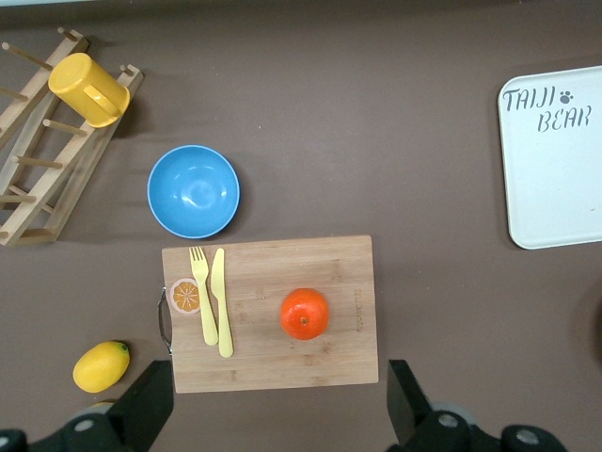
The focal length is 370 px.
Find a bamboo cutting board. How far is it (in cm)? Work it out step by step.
Position in the image: (273, 282)
Edges: (171, 321), (374, 309)
Apparent size = sqrt((374 - 171)**2 + (321 - 309)**2) = 203 px
True size ~ 32.1 cm
Distance = focal length * true size / apparent size = 370 * 32.1 / 203 = 58.5 cm
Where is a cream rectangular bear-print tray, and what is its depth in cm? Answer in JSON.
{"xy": [564, 188], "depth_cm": 56.7}
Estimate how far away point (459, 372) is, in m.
0.589
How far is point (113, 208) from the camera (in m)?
0.583
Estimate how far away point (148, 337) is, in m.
0.595
